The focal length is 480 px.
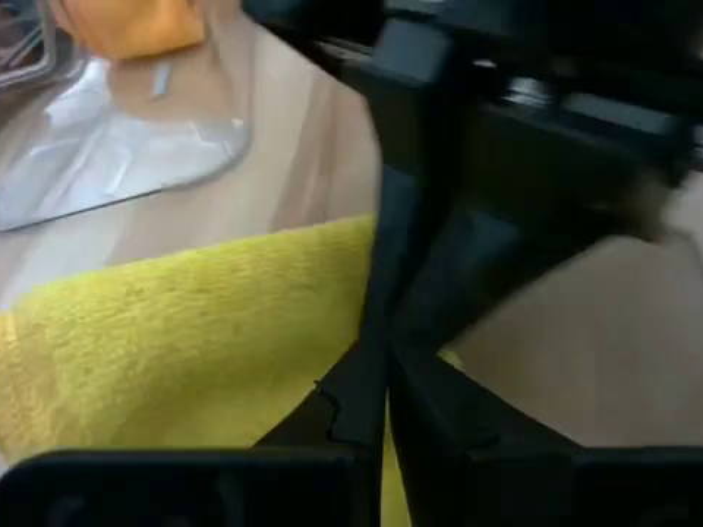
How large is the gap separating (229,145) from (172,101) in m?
0.07

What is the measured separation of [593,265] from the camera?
0.16m

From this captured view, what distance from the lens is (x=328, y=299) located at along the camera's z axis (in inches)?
4.97

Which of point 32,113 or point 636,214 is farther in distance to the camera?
point 32,113

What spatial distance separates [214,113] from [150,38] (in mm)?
92

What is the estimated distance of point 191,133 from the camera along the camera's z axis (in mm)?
259

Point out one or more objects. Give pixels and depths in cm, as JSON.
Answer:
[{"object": "closed point", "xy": [380, 403], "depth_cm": 7.2}]

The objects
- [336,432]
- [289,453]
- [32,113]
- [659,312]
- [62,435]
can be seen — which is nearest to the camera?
[289,453]

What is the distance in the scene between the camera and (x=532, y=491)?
0.04 meters

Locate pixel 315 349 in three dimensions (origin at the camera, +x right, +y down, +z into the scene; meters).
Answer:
(-0.010, 0.023, 0.125)

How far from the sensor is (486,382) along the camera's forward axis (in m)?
0.14

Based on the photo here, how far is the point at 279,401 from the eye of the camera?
0.403 ft

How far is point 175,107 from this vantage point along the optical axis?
0.28 metres

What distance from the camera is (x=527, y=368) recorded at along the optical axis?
5.49 inches

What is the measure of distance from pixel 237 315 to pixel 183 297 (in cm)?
1.4

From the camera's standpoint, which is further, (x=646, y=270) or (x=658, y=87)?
(x=646, y=270)

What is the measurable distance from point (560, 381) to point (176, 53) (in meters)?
0.31

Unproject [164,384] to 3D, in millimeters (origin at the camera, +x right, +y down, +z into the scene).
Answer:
(-46, 30, 115)
